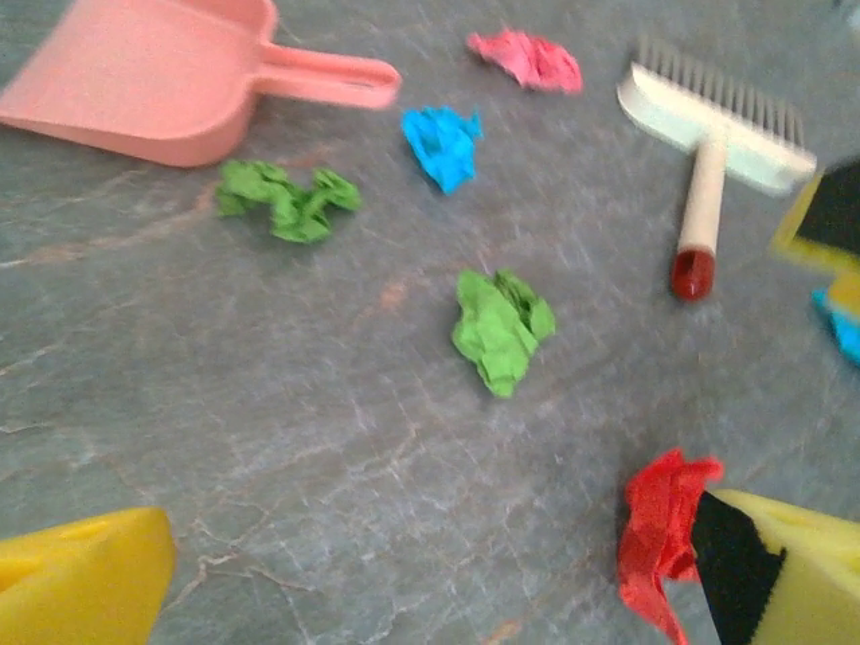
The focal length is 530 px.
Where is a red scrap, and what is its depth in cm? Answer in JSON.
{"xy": [659, 532], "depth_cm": 23.1}
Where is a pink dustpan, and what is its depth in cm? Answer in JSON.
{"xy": [148, 74], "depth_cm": 30.8}
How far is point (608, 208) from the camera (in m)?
0.356
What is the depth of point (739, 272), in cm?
36.1
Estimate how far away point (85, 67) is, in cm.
29.9
